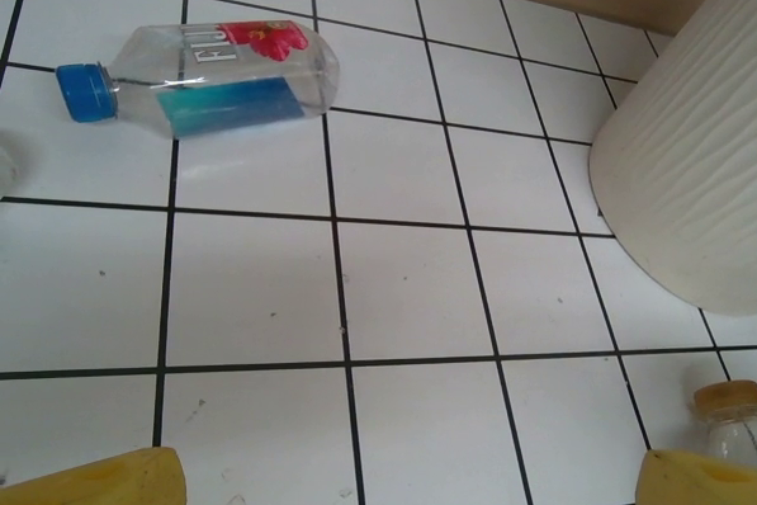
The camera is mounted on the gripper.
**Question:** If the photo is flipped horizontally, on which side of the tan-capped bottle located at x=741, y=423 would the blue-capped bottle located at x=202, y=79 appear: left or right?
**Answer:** right

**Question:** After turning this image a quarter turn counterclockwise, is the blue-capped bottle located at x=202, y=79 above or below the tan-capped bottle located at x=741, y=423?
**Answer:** below

